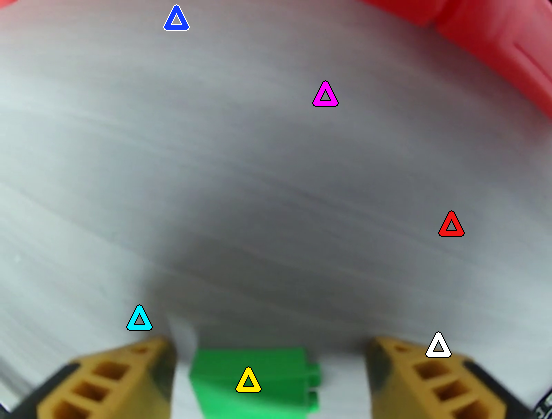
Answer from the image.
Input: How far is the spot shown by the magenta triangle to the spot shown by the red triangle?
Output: 0.058m
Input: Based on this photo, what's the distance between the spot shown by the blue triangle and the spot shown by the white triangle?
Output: 0.151m
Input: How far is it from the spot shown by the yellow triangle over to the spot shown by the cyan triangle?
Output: 0.045m
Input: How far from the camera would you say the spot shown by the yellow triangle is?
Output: 0.078m
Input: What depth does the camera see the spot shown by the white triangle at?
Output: 0.093m
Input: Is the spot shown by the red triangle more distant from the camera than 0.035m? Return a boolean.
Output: true
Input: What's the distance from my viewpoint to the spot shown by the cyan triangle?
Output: 0.091m
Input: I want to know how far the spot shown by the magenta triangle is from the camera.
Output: 0.074m
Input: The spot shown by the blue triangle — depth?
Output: 0.068m
